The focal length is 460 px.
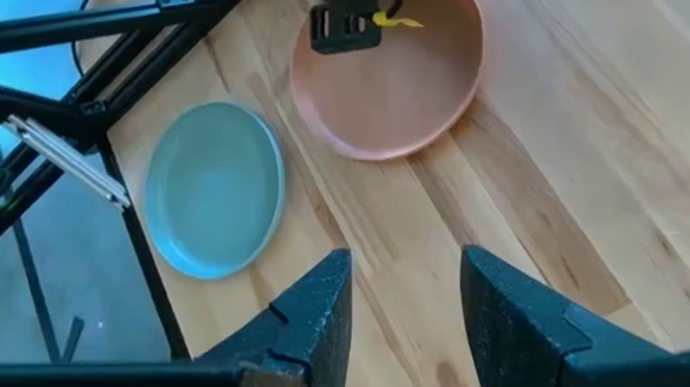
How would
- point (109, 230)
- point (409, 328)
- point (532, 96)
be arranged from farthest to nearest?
point (109, 230)
point (409, 328)
point (532, 96)

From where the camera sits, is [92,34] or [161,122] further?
[161,122]

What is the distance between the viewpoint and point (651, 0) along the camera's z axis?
0.330 metres

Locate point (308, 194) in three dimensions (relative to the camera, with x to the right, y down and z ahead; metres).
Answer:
(-0.035, 0.001, 0.453)

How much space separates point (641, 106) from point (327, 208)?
0.273 metres

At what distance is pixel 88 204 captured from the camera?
1737 millimetres

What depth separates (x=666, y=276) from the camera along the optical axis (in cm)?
31.3

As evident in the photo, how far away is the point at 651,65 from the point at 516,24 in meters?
0.106

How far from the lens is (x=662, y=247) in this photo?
12.41 inches

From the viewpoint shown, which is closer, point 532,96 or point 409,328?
point 532,96

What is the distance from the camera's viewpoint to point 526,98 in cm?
36.6

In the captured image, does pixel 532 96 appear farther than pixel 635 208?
Yes

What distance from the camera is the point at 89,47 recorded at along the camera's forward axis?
0.620m

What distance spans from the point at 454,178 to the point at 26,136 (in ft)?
1.552

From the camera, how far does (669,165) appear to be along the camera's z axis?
0.317m

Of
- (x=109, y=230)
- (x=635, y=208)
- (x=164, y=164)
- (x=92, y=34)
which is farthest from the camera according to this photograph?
(x=109, y=230)

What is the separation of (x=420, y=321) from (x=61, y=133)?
476mm

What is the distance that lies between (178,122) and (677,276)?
0.491m

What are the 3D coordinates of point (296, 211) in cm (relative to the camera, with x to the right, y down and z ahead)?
(-4.8, 1.7, 45.8)

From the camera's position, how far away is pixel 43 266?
5.990 ft

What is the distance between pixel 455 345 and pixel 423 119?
0.639ft

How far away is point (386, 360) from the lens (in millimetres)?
404

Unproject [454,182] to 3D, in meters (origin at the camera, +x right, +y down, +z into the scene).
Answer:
(0.093, -0.009, 0.388)
